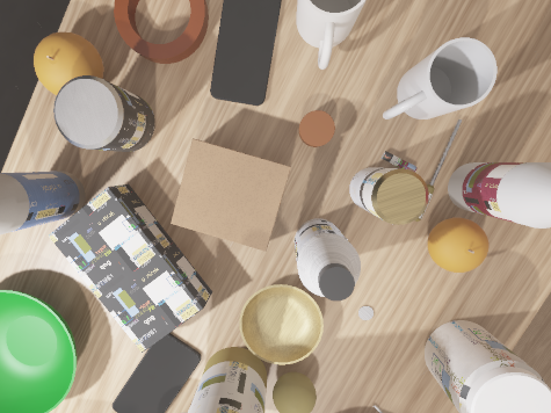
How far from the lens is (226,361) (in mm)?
497

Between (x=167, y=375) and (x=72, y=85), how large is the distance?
0.385 meters

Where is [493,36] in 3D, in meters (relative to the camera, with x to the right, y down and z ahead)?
(0.257, -0.201, 0.489)

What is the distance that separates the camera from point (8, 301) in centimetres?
51.5

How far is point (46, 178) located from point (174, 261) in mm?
177

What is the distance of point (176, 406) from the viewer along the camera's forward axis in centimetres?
54.7

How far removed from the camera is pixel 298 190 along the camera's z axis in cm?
51.2

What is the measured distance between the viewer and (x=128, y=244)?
1.503ft

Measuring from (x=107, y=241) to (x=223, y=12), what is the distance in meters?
0.309

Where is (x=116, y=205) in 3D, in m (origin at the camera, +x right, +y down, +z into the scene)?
(-0.187, 0.000, 0.453)

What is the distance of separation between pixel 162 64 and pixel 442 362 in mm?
496

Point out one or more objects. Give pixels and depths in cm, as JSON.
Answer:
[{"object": "bowl", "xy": [9, 355], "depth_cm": 53.8}, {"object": "bottle", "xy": [326, 259], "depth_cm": 36.1}, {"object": "box", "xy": [131, 265], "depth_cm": 46.1}]

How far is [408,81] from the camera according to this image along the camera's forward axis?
1.484ft

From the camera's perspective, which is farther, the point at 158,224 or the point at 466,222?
the point at 158,224

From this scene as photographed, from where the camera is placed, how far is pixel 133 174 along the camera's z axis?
0.513 metres

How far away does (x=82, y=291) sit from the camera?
20.91 inches
